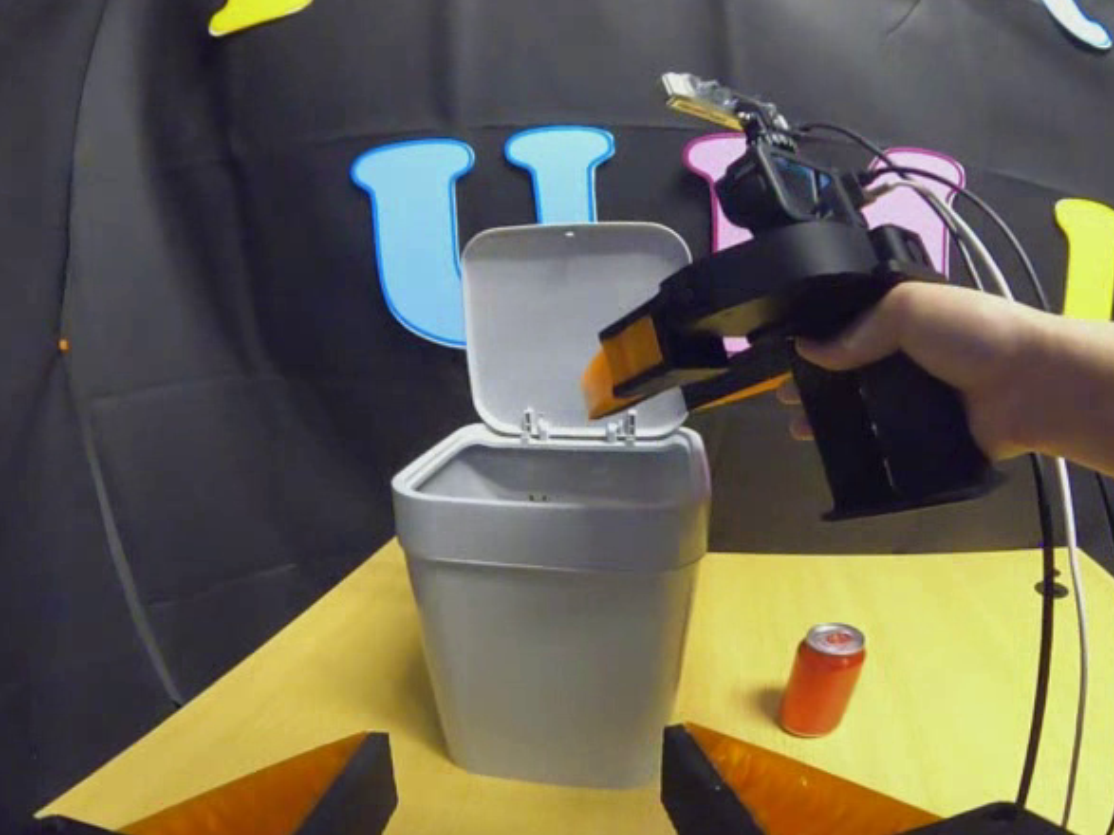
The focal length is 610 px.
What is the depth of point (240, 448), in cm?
90.7
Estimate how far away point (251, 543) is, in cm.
96.6
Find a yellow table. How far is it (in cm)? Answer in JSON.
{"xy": [946, 653], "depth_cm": 53.8}
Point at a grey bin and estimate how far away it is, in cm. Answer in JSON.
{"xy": [557, 634], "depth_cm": 38.2}
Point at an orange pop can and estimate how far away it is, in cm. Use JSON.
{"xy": [824, 680], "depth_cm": 44.9}
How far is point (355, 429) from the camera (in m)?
0.871
